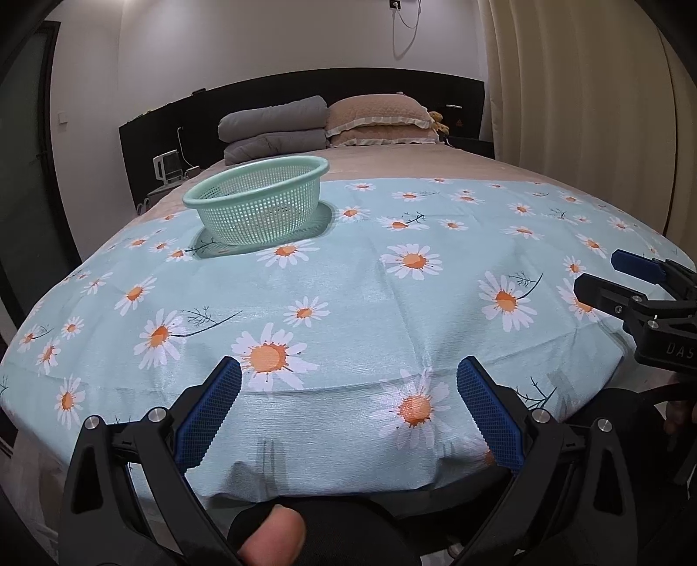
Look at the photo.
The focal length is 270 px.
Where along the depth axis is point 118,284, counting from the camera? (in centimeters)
25.7 cm
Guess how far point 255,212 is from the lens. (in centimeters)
28.3 cm
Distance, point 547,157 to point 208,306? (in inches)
70.4 in
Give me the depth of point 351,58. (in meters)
1.457 m
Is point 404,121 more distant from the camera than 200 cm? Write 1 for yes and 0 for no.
0
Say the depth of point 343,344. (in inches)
7.3 in
